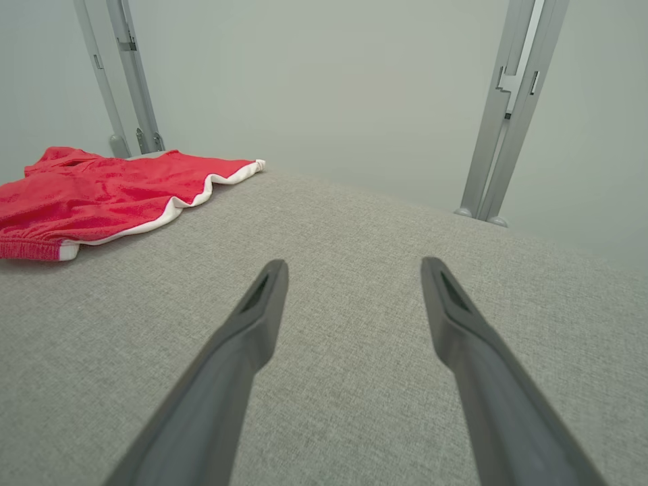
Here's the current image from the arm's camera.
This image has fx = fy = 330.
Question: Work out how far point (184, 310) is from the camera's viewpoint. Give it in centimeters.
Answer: Somewhere near 24.3 centimeters.

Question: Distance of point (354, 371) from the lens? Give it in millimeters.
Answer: Point (354, 371) sits about 198 millimeters away.

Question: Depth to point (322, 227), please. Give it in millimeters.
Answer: Maybe 335 millimeters.

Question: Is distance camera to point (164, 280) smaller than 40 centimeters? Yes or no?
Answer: yes

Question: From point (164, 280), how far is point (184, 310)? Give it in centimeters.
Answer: Somewhere around 4.2 centimeters.

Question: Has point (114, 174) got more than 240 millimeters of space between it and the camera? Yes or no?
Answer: yes

